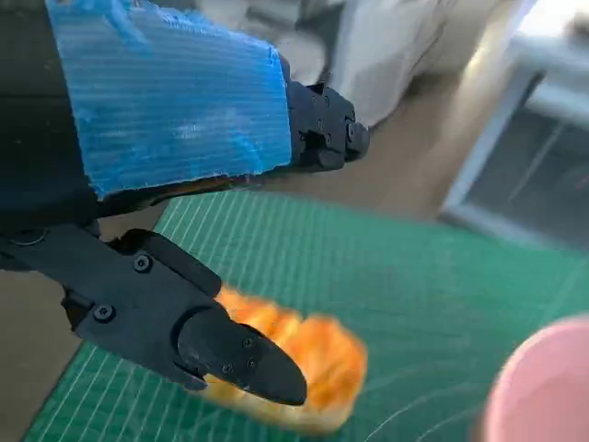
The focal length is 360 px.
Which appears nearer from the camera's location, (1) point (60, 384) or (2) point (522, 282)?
(1) point (60, 384)

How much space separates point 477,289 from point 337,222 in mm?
136

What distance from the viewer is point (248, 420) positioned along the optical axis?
213 mm

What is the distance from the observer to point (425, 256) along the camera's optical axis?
0.330 m

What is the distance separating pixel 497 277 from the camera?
321 millimetres

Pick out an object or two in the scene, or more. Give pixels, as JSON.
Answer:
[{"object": "orange bread", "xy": [305, 354]}]

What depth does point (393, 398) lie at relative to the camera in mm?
233

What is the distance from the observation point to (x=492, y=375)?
0.252 metres

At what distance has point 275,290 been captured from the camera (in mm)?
285

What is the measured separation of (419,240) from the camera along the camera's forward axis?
0.345 m

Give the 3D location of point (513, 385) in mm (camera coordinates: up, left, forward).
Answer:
(-73, -99, 161)

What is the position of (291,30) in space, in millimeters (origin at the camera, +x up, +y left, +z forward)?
(639, 7, 1190)

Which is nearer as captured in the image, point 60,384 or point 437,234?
point 60,384

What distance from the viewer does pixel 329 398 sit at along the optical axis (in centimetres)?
19.1

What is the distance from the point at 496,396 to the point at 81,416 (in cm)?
21.6

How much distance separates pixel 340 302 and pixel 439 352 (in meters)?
0.080

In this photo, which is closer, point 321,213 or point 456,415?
point 456,415

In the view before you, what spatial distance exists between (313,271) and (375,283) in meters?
0.052
